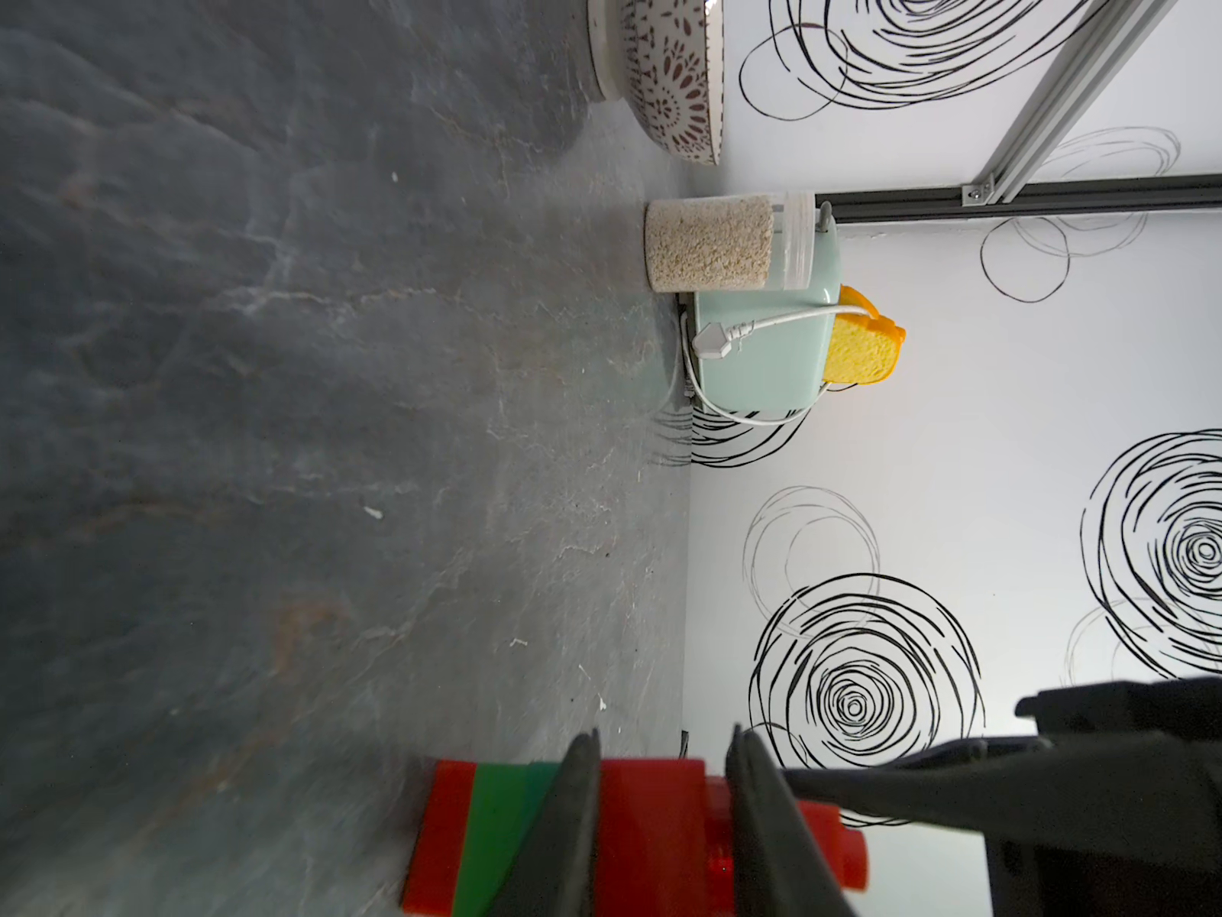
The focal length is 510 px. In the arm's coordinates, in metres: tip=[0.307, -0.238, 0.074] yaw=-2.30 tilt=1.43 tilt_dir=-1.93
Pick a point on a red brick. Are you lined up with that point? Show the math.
Red brick: at (651, 827)
Spot straight below the gripper: (662, 753)
Offset right in the picture ≈ -0.008 m
Offset up in the picture ≈ -0.007 m
Picture right, in the arm's axes = (cos(yaw), sin(yaw)) = (cos(-2.30), sin(-2.30)) = (-0.666, -0.746)
Picture up, in the arm's axes = (-sin(yaw), cos(yaw)) = (0.746, -0.666)
Move = offset right · picture right + offset up · picture up = -0.008 · (-0.666, -0.746) + (-0.007) · (0.746, -0.666) = (0.000, 0.011) m
New position = tip + move = (0.307, -0.238) + (0.000, 0.011) = (0.307, -0.227) m
Distance to move = √(0.000² + 0.011²) = 0.011 m
Lined up (within 0.02 m)? 0.011 < 0.02, so yes
